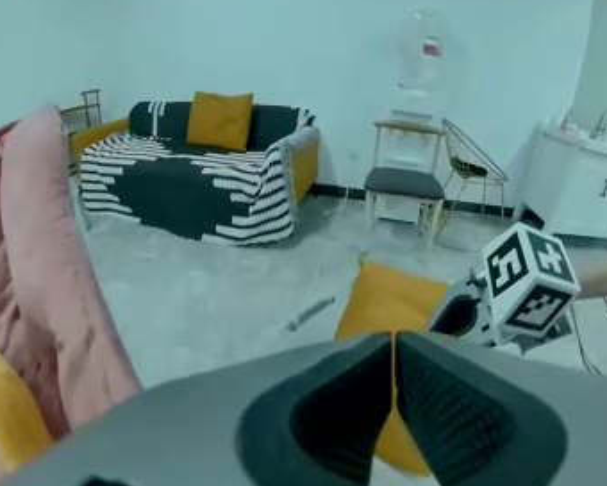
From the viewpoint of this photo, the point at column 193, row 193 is 151.0 cm away.
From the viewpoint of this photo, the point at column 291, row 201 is 139.7 cm away.
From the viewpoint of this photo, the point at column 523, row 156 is 137.6 cm away.
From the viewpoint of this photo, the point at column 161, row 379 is 91.2 cm away.
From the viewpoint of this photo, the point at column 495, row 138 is 139.4 cm away.
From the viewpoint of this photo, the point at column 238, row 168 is 143.6 cm away.
